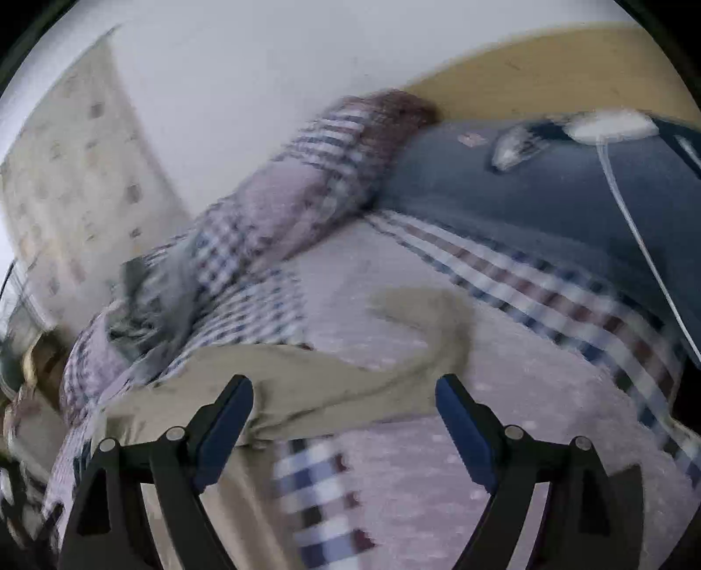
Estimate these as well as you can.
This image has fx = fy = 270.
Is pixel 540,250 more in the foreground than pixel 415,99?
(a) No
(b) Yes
b
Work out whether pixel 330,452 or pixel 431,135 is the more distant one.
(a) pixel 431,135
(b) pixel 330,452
a
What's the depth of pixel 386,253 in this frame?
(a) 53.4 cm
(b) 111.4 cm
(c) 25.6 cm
a
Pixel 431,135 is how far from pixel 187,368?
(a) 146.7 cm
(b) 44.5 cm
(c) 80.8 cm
c
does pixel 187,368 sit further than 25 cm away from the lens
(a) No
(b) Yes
b
